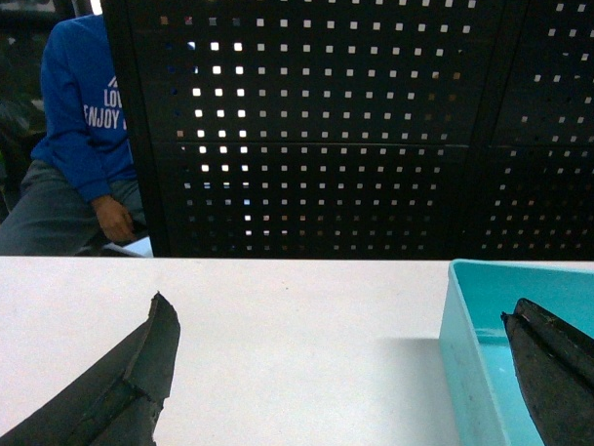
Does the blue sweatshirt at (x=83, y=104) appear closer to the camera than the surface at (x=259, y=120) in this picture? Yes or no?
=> no
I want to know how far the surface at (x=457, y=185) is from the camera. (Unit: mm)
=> 769 millimetres
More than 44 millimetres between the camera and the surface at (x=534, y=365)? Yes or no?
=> yes
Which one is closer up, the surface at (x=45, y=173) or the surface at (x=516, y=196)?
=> the surface at (x=516, y=196)
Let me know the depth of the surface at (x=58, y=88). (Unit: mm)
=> 1041 millimetres
